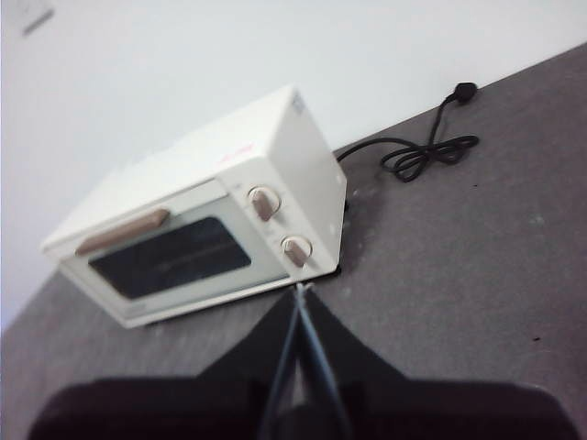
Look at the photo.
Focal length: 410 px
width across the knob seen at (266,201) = 3.6 centimeters.
